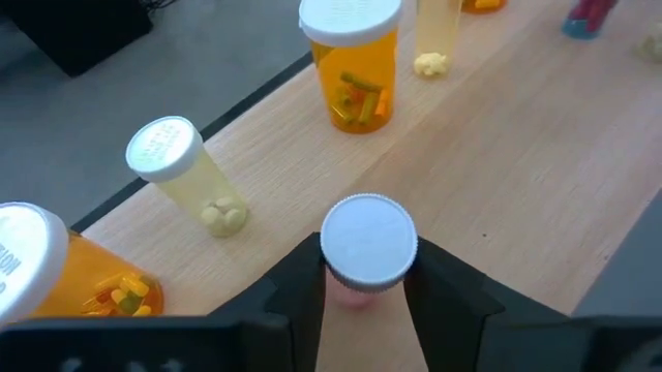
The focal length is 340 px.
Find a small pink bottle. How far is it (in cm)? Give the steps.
Pixel: (368, 248)
Edge pixels: (323, 251), (416, 251)
Size in the image = 416 − 323 = 93 px
Actual size ≈ 2.5 cm
Distance = focal length × actual size ÷ size in the image = 340 × 2.5 ÷ 93 = 9.1 cm
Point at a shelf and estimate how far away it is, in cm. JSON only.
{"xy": [538, 155], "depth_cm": 16.6}
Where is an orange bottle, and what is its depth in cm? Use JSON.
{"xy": [352, 57], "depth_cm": 14.4}
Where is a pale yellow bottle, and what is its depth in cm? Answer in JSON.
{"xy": [186, 177], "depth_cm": 12.6}
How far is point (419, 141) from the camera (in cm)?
18.1
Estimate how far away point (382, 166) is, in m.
0.176
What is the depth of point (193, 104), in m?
1.683
